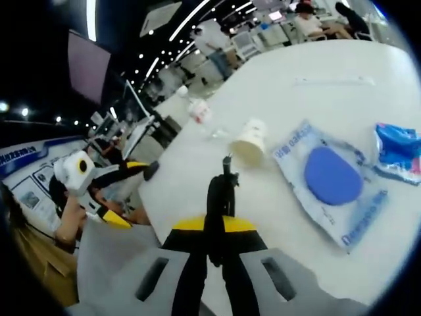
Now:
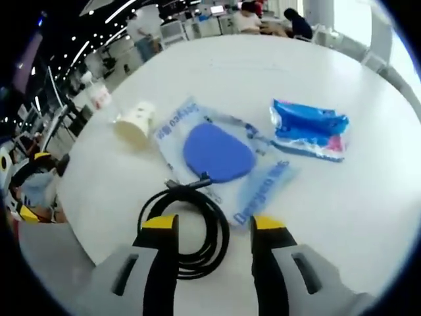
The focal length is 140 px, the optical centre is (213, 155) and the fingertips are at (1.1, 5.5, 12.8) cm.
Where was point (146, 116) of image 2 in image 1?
[262, 135]
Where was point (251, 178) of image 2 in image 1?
[359, 204]
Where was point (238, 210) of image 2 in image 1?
[346, 232]
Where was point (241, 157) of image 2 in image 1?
[352, 183]
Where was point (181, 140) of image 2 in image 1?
[300, 161]
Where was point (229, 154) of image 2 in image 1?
[344, 179]
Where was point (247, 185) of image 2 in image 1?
[355, 210]
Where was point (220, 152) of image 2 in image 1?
[337, 177]
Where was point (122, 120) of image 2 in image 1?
[238, 138]
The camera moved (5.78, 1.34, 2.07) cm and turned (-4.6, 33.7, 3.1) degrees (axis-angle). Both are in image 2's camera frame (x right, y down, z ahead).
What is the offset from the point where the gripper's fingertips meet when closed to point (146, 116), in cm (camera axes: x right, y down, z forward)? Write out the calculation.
Match in image 1: (262, 135)
Lens distortion: too large to triangulate
Estimated depth ≈ 22.1 cm
Right of the camera ≈ -11.8 cm
Down from the camera ≈ -6.8 cm
Offset = (right, down, depth) − fingertips = (-11.8, -6.8, 22.1) − (1.1, 5.5, 12.8) = (-12.9, -12.3, 9.3) cm
Between the fingers? no
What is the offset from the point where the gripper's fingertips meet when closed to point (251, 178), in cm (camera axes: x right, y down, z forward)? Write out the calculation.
Match in image 1: (359, 204)
Lens distortion: too large to triangulate
Estimated depth ≈ 15.8 cm
Right of the camera ≈ 4.5 cm
Down from the camera ≈ 2.7 cm
Offset = (right, down, depth) − fingertips = (4.5, 2.7, 15.8) − (1.1, 5.5, 12.8) = (3.4, -2.8, 3.0) cm
Between the fingers? no
